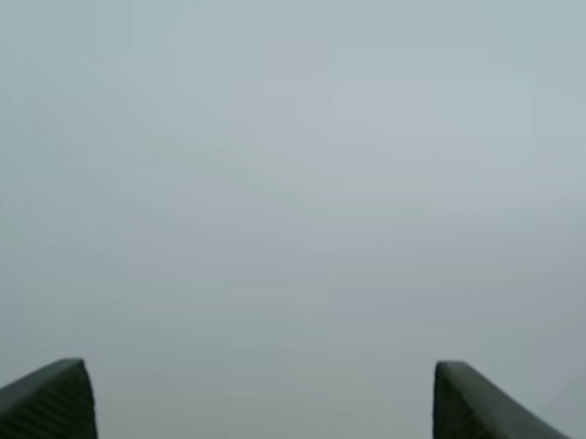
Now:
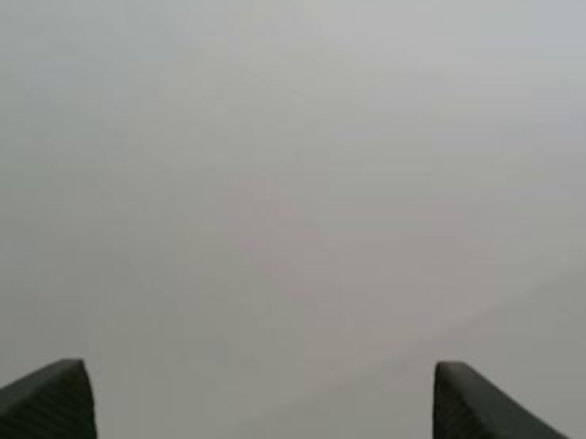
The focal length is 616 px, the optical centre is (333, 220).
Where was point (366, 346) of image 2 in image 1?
out of view
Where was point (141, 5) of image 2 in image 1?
[157, 238]
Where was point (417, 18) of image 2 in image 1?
[384, 196]
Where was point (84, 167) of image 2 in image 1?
[129, 380]
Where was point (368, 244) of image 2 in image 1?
[387, 396]
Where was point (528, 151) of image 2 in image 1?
[509, 282]
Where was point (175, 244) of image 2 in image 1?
[217, 432]
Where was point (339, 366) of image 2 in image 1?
out of view
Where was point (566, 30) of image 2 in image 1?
[514, 176]
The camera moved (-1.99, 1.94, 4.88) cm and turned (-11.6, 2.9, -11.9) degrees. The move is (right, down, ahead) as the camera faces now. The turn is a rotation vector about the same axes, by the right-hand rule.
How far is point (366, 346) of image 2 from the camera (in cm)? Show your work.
Same point in image 1: out of view, so can't triangulate
Depth by eye ≈ 35.2 cm
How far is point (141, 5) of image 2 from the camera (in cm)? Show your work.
Same point in image 1: (157, 238)
Lens distortion: small
Without the rotation = (157, 238) rotated by (11.6, -2.9, 11.9) degrees = (132, 71)
Parallax in y = 71 - 5 = 66 px
Pixels from centre = 71 - 220 = -149 px
Depth = (focal length × move down - pixels from centre × move ahead) / parallax = (616 × 1.94 - (-149) × 4.88) / 66 = (1195.04 - (-727.12)) / 66 = 1922.16 / 66 = 29.1 cm
